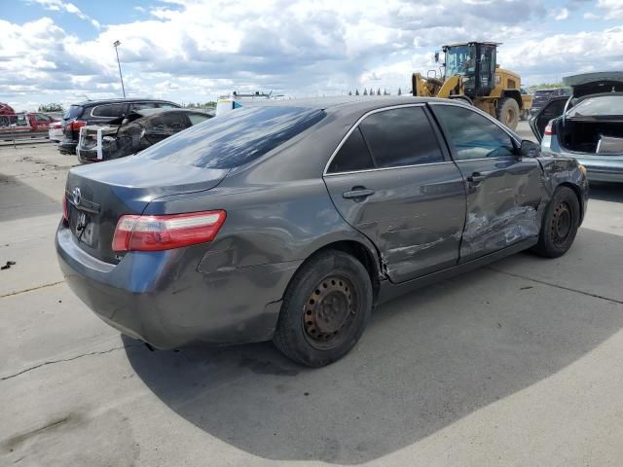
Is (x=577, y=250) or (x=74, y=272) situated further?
(x=577, y=250)

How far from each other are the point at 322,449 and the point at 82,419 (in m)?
1.30

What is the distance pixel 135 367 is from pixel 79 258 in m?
0.80

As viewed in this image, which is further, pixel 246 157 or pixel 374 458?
pixel 246 157

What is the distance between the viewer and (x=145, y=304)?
2428 mm

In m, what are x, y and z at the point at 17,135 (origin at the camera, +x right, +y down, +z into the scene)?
(-15.90, -5.28, 26.92)

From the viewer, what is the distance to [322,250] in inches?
116

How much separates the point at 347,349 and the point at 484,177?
1.78 meters

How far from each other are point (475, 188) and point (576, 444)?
1.98 metres

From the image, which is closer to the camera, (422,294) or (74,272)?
(74,272)

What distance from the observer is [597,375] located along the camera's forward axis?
2914 millimetres

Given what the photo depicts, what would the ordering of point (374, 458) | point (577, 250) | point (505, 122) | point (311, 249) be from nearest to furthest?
point (374, 458) → point (311, 249) → point (577, 250) → point (505, 122)

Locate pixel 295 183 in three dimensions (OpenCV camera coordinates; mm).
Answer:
(-91, -285, 2838)

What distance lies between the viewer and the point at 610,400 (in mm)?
2670

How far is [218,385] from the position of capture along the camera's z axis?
9.70 feet

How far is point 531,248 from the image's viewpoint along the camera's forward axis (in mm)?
4949

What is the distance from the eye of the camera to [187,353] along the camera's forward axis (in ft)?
11.0

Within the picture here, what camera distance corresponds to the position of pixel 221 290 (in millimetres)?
2545

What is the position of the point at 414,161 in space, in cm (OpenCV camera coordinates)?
(72, -50, 350)

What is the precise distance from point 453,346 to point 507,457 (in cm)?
104

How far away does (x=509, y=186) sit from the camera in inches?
163

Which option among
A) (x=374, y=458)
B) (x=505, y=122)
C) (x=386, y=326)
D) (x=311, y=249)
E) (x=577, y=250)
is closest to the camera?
(x=374, y=458)

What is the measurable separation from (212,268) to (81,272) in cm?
84
